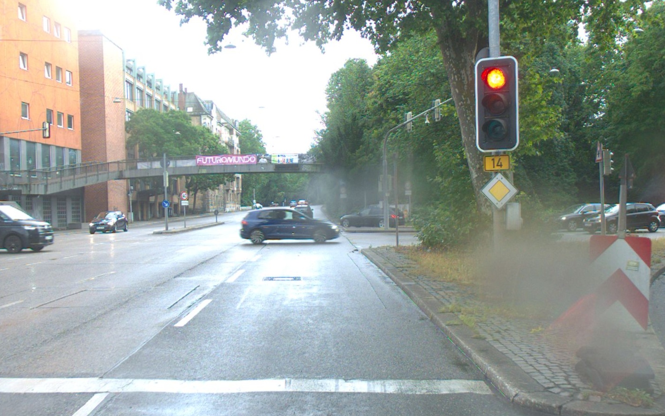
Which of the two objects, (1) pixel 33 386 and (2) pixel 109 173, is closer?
(1) pixel 33 386

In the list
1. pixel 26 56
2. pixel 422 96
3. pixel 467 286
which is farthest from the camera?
pixel 26 56

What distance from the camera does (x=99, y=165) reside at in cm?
6911

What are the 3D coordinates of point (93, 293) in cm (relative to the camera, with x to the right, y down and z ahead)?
(-441, 150, 1386)

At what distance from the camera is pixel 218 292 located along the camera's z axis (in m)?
13.9

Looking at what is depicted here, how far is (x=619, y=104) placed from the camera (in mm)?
61816

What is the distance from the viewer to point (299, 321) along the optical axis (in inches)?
392

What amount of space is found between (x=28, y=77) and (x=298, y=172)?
2682 cm

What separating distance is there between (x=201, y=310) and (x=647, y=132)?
5793cm

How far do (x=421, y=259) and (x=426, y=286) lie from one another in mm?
5652

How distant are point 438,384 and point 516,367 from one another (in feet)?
2.48

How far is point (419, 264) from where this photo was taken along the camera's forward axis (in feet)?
58.6

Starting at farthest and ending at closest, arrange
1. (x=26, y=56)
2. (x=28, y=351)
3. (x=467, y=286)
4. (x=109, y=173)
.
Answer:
(x=109, y=173) → (x=26, y=56) → (x=467, y=286) → (x=28, y=351)

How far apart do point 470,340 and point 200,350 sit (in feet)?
9.62

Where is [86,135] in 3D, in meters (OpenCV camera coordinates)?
(-25.74, -7.19, 78.60)

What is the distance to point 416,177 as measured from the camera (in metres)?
63.2

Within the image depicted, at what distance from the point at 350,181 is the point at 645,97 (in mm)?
27099

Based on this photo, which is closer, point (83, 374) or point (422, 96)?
point (83, 374)

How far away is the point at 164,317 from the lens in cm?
1057

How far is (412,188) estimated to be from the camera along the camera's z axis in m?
55.4

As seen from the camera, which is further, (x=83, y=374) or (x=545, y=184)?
(x=545, y=184)

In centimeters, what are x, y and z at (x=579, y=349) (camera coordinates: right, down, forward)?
(228, 124, 706)

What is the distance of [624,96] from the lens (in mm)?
61511
